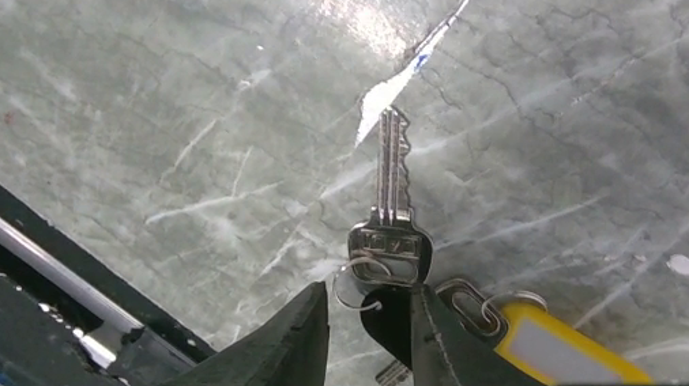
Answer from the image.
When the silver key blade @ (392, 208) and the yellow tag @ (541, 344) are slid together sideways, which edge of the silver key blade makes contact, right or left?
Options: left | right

right

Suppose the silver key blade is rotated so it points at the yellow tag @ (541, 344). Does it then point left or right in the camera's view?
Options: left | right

right

